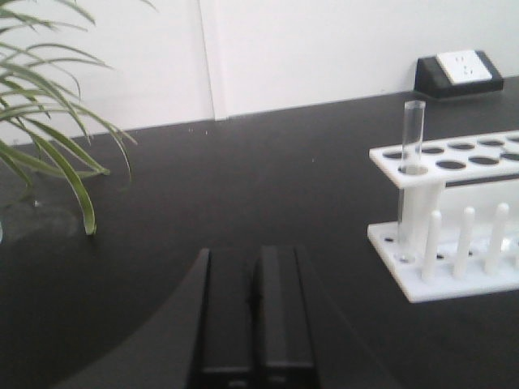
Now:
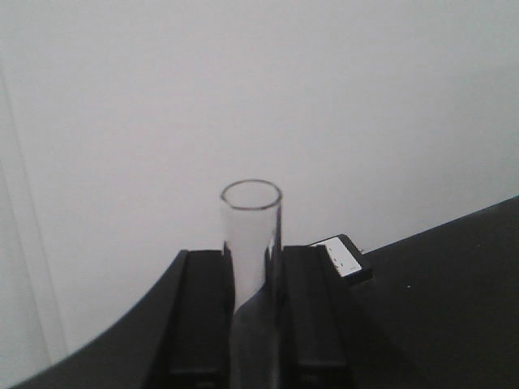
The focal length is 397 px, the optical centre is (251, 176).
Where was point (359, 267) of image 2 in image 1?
[489, 76]
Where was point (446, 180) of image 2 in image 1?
out of view
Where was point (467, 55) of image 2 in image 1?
out of view
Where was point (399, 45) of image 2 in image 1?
out of view
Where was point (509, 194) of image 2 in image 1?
out of view
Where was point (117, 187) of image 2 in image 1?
out of view
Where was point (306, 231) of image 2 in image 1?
[440, 41]
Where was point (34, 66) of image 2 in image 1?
out of view
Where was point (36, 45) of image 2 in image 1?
out of view
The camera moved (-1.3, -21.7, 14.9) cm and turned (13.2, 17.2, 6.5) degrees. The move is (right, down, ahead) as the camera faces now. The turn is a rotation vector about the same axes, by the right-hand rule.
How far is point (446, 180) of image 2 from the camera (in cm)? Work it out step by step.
Match in image 1: out of view, so can't triangulate
Depth by eye ≈ 102.0 cm
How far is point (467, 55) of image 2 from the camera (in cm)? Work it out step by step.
Match in image 1: out of view, so can't triangulate
Depth by eye ≈ 97.2 cm
